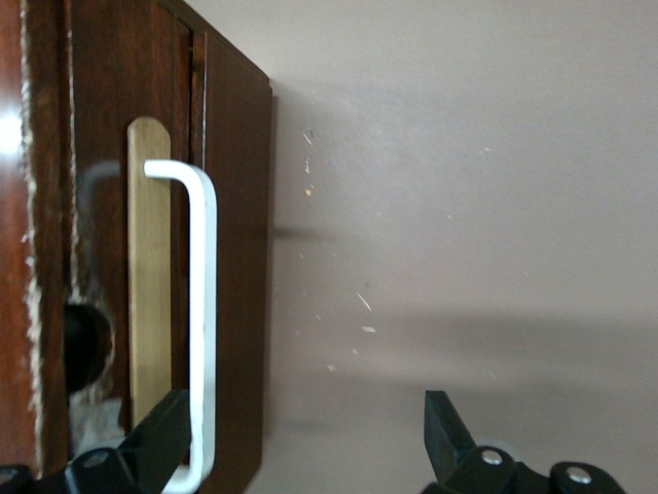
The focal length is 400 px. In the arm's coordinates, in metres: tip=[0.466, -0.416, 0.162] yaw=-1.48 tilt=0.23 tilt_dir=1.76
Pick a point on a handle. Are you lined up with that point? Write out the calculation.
Handle: at (204, 362)
Going straight down, the gripper lands at: (367, 304)
Error right in the image ~ -0.055 m
Error up in the image ~ 0.008 m (as if seen from straight overhead; perspective puts the point's pixel below the landing spot)
Image right, in the arm's axes = (cos(yaw), sin(yaw)) = (cos(-1.48), sin(-1.48)) = (0.091, -0.996)
Image up, in the arm's axes = (-sin(yaw), cos(yaw)) = (0.996, 0.091)
Move = error right * image right + error up * image up = -0.055 * (0.091, -0.996) + 0.008 * (0.996, 0.091) = (0.003, 0.056) m
Target = tip + move = (0.466, -0.416) + (0.003, 0.056) = (0.469, -0.360) m
Distance to move = sqrt(0.003**2 + 0.056**2) = 0.056 m
Lined up (within 0.02 m)? 0.056 >= 0.02, so no
